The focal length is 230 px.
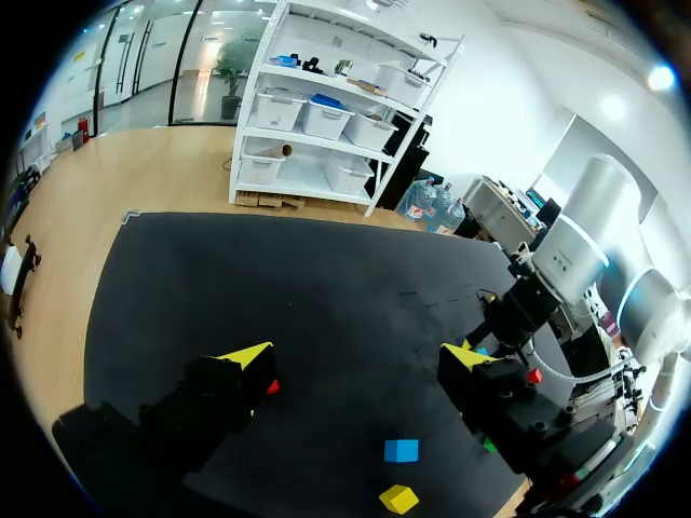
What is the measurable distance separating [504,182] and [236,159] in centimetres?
339.8

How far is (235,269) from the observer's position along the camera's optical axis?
30.1 centimetres

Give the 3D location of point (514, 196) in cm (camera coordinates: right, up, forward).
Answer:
(207.7, 87.7, 235.7)

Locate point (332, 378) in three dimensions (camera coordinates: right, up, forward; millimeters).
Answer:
(-30, -143, 258)

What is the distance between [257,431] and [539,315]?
0.361 meters

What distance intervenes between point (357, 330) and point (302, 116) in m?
1.417

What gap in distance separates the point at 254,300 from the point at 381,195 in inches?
72.83

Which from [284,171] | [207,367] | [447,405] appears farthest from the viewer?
[284,171]

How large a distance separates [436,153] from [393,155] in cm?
101.5

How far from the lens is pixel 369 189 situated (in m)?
1.892

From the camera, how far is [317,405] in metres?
0.228

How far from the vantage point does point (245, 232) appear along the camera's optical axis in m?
0.354

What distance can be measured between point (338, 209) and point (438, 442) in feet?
5.739

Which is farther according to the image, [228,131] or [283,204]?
[228,131]

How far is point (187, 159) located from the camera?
4.966 ft

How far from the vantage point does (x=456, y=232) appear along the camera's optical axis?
2.148 m

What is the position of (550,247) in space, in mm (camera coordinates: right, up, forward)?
(244, 20, 208)

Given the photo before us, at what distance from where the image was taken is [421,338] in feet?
1.169

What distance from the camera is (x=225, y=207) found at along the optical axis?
135.7 centimetres

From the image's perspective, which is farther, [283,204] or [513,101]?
[513,101]

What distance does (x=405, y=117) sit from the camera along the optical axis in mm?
1508

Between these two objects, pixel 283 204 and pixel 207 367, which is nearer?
pixel 207 367

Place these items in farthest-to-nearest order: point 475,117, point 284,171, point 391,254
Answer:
point 475,117, point 284,171, point 391,254
